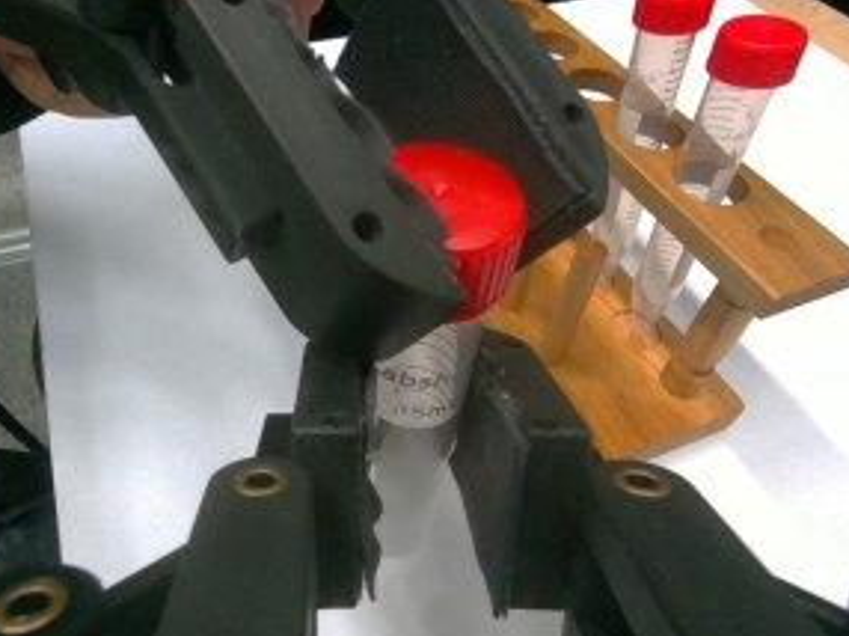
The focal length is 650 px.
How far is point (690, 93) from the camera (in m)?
0.387
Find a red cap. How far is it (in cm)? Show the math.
Position in the image: (758, 46)
Endpoints: (719, 38), (798, 65)
Size in pixels = √((798 − 719)² + (65 − 38)²) = 83 px
Actual size ≈ 2.0 cm
Distance = focal length × actual size / size in pixels = 650 × 2.0 / 83 = 15.7 cm
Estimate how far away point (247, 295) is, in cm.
28.4
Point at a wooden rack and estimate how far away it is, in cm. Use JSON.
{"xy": [654, 399], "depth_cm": 23.3}
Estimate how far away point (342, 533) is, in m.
0.078
